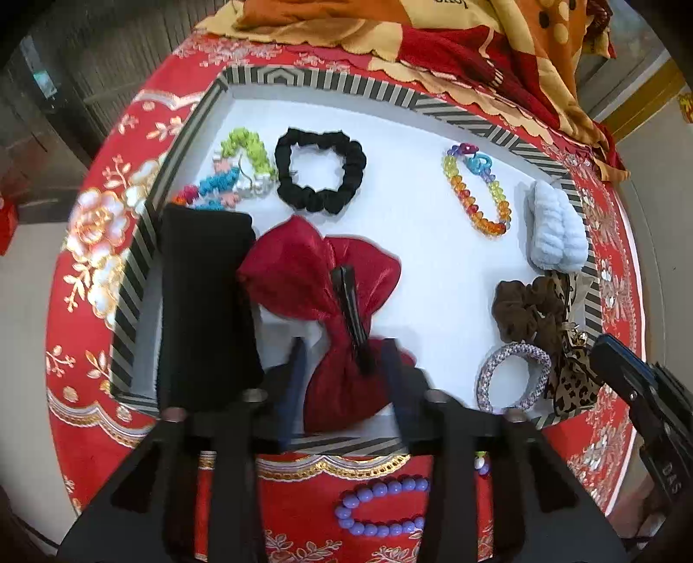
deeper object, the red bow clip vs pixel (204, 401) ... the red bow clip
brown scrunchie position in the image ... (526, 308)
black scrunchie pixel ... (321, 173)
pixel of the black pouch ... (204, 303)
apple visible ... no
